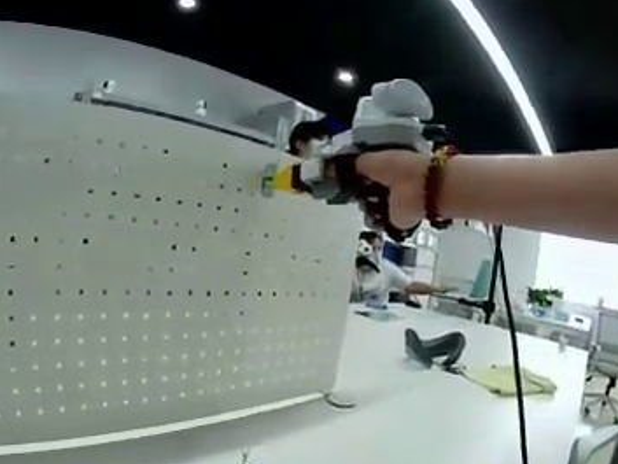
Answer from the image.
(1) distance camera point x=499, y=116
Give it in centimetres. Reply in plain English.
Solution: The depth of point x=499, y=116 is 389.5 centimetres.
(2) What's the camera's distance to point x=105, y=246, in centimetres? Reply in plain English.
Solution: Looking through the camera, point x=105, y=246 is about 34.0 centimetres away.
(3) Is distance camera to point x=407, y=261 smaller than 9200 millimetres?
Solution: yes
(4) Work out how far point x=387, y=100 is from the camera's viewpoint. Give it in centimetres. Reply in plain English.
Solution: Seen from the camera, point x=387, y=100 lies at a depth of 34.1 centimetres.
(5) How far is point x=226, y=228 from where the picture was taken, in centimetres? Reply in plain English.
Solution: The distance between the lens and point x=226, y=228 is 44.3 centimetres.
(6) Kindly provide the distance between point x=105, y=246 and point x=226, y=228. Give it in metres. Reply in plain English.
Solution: Measured point to point, point x=105, y=246 and point x=226, y=228 are 0.149 metres apart.
